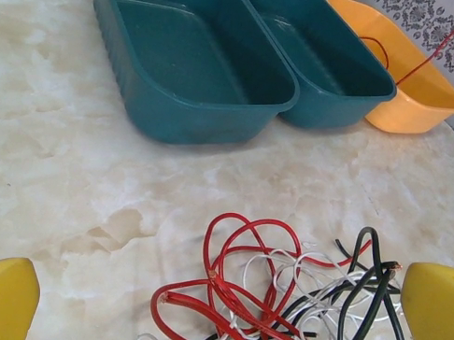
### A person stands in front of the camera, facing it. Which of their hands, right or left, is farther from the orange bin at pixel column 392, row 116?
right

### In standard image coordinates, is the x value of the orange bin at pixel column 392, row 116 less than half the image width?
no

